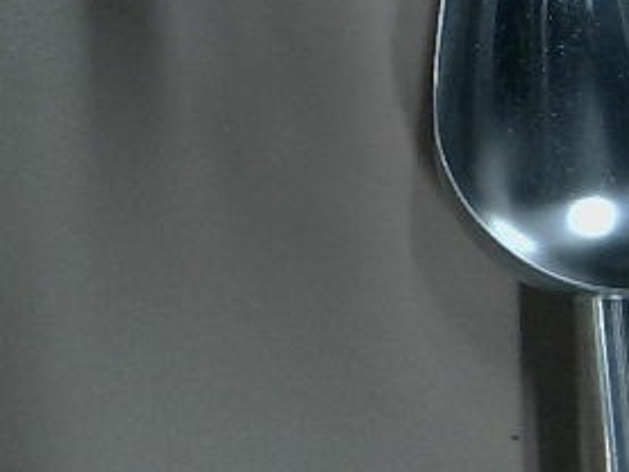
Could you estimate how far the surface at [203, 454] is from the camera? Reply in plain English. About 32.8cm from the camera.
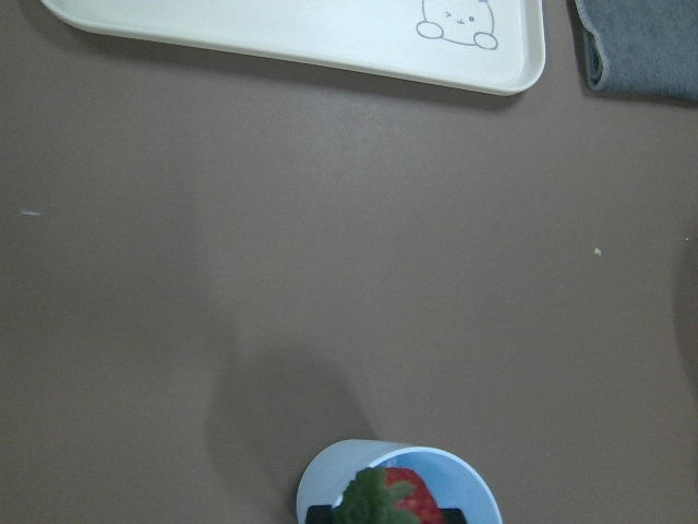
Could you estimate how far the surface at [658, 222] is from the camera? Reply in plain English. About 36.0cm from the camera.
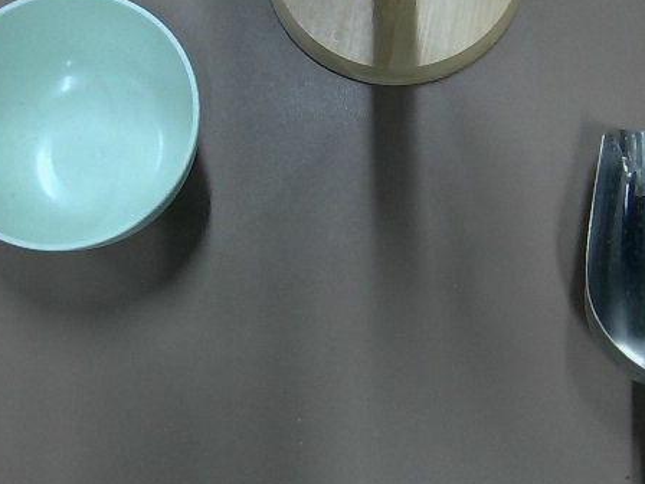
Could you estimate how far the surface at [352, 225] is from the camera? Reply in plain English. About 37.0cm from the camera.
